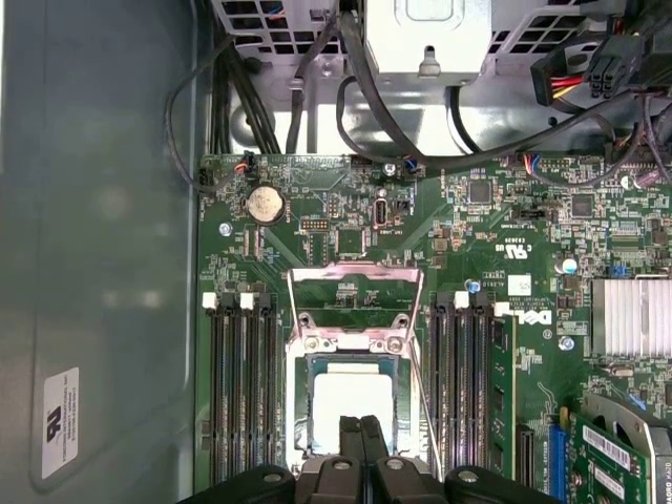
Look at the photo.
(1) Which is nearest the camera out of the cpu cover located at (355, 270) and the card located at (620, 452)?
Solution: The card
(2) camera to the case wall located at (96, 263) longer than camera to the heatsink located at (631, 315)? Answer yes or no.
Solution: No
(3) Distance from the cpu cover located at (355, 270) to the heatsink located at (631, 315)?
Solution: 152 mm
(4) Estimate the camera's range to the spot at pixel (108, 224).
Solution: 156 mm
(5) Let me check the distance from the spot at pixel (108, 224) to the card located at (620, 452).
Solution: 230 mm
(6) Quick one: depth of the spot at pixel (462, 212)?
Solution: 238 mm
